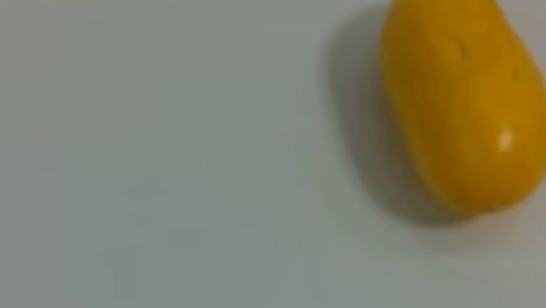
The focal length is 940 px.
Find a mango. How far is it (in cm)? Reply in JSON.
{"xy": [470, 101], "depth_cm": 35.8}
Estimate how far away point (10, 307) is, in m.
0.37
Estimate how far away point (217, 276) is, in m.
0.38
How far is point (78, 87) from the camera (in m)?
0.42
